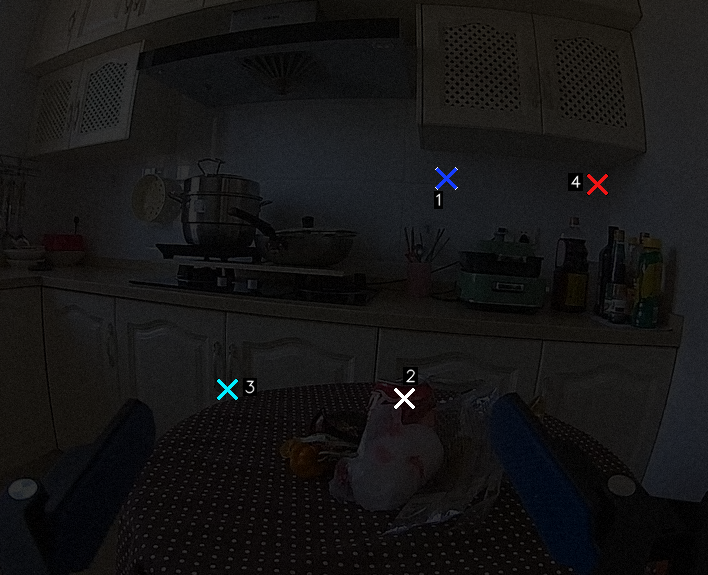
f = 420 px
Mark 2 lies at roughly 41.7 centimeters from the camera.
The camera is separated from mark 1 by 150.6 centimeters.
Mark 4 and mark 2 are 141.7 centimeters apart.
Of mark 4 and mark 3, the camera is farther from mark 4.
